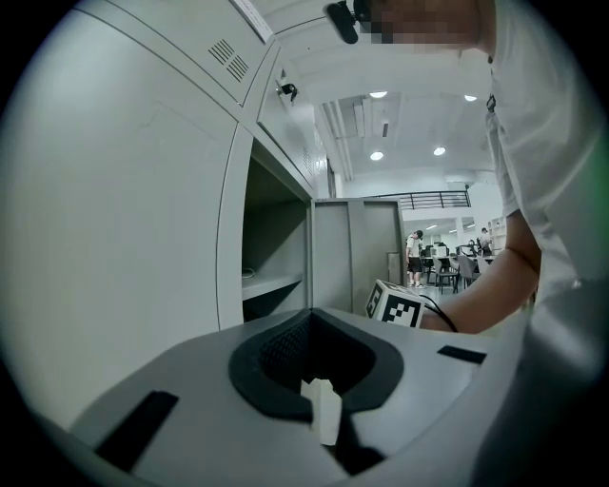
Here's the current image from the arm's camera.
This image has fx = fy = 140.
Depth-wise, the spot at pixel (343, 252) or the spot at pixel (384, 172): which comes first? The spot at pixel (343, 252)
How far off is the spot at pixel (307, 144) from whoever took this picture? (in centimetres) About 38.6 cm
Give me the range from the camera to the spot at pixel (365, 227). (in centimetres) About 37.1 cm
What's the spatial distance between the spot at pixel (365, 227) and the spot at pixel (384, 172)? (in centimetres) About 637.6 cm
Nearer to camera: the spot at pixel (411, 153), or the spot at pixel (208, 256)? The spot at pixel (208, 256)
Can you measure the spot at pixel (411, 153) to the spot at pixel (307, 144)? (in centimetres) About 598.8 cm
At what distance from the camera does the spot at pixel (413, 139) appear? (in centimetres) About 340.5 cm
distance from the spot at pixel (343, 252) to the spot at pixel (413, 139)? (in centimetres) About 563.0 cm
